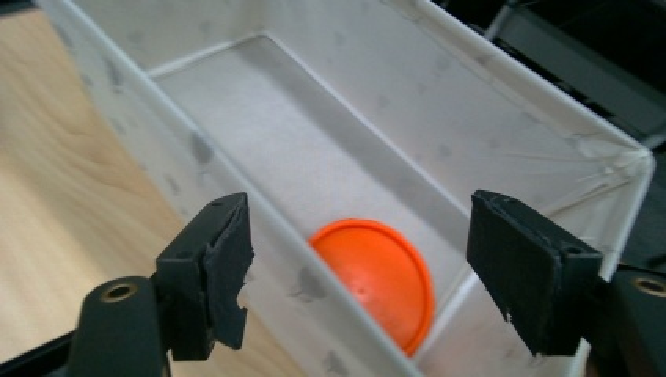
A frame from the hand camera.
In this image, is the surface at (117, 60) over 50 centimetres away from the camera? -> no
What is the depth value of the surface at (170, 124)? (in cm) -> 20.0 centimetres
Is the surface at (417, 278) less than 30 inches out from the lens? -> yes
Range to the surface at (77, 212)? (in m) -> 0.338 metres
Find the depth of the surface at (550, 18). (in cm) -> 141.0 centimetres
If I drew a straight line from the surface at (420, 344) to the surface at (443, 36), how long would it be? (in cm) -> 30.4 centimetres
